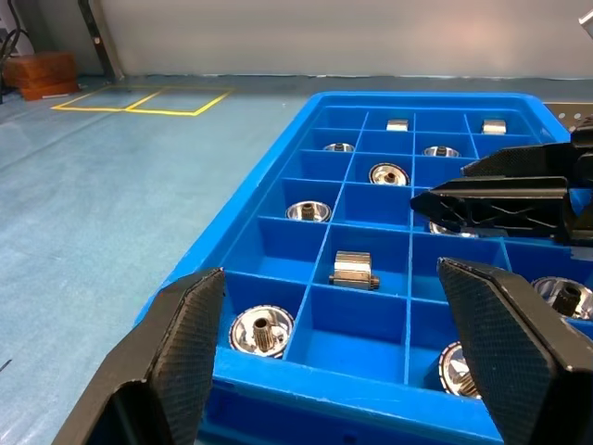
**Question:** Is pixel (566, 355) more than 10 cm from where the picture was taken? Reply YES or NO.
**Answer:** NO

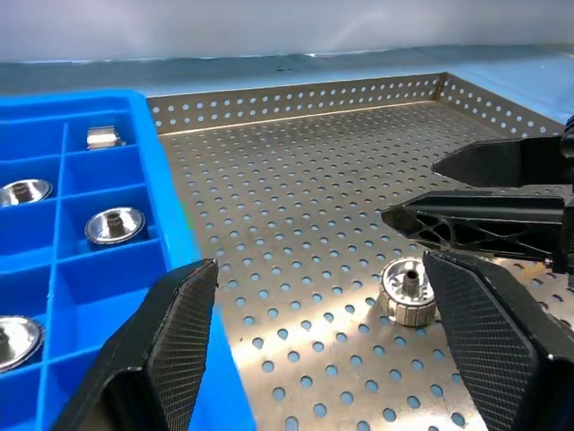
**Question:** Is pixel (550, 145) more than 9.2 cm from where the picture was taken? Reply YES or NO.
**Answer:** YES

